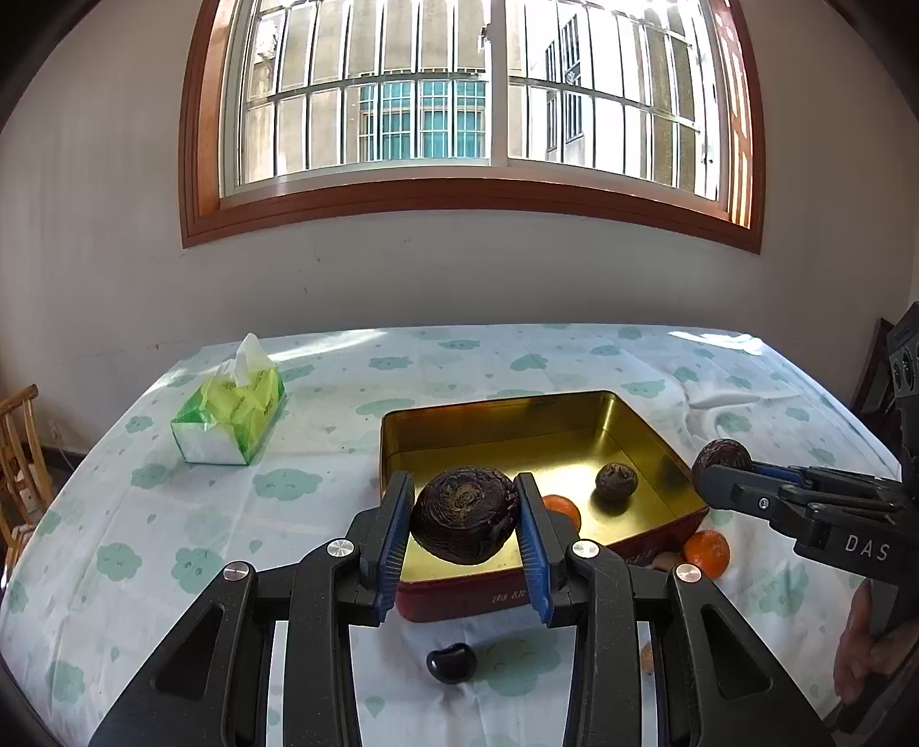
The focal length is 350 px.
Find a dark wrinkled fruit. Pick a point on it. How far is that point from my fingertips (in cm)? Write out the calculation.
Where the fingertips would meet: at (460, 481), depth ≈ 13.1 cm
Dark wrinkled fruit: at (464, 515), depth ≈ 10.3 cm
Forward = object depth − fingertip depth = 10.3 − 13.1 = -2.8 cm
Right of the fingertips ≈ 0.1 cm
Down from the fingertips ≈ 0.3 cm
Total distance = √(forward² + right² + down²) = √((-2.8)² + 0.1² + 0.3²) = 2.8 cm
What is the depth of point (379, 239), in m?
0.67
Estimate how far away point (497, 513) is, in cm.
10.3
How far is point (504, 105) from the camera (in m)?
0.62
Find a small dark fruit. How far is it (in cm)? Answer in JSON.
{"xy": [617, 481], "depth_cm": 27.0}
